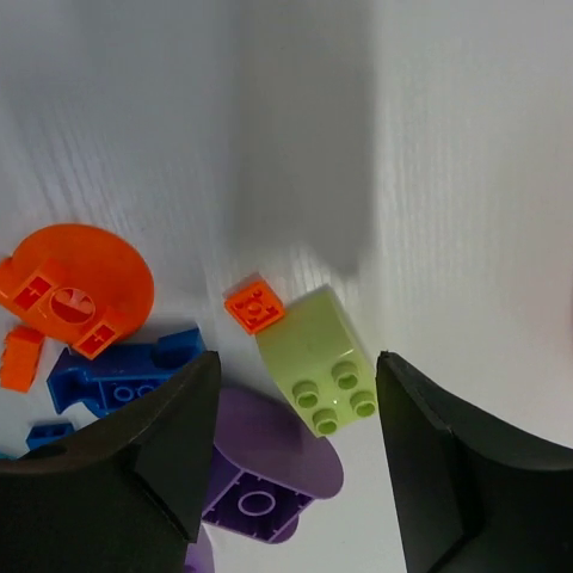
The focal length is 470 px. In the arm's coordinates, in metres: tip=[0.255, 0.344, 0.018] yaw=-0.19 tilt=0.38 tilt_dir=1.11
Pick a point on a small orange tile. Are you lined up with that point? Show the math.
Small orange tile: pixel (256, 307)
Spot straight below the gripper: (290, 321)
Gap right in the image ~ -0.012 m
Gap up in the image ~ 0.004 m
Image right, in the arm's axes = (cos(yaw), sin(yaw)) = (cos(-0.19), sin(-0.19)) = (0.982, -0.189)
Image up, in the arm's axes = (-sin(yaw), cos(yaw)) = (0.189, 0.982)
Move = gap right * image right + gap up * image up = -0.012 * (0.982, -0.189) + 0.004 * (0.189, 0.982) = (-0.011, 0.006) m
Goal = tip + move = (0.255, 0.344) + (-0.011, 0.006) = (0.244, 0.350) m
Length of the move = sqrt((-0.011)**2 + 0.006**2) = 0.013 m
Lined up (within 0.02 m)? 0.013 < 0.02, so yes
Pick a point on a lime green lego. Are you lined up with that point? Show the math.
Lime green lego: pixel (312, 352)
Spot straight below the gripper: (290, 321)
Gap right in the image ~ 0.007 m
Gap up in the image ~ -0.008 m
Image right, in the arm's axes = (cos(yaw), sin(yaw)) = (cos(-0.19), sin(-0.19)) = (0.982, -0.189)
Image up, in the arm's axes = (-sin(yaw), cos(yaw)) = (0.189, 0.982)
Move = gap right * image right + gap up * image up = 0.007 * (0.982, -0.189) + (-0.008) * (0.189, 0.982) = (0.005, -0.009) m
Goal = tip + move = (0.255, 0.344) + (0.005, -0.009) = (0.260, 0.335) m
Length of the move = sqrt(0.005**2 + (-0.009)**2) = 0.010 m
Lined up (within 0.02 m)? 0.010 < 0.02, so yes
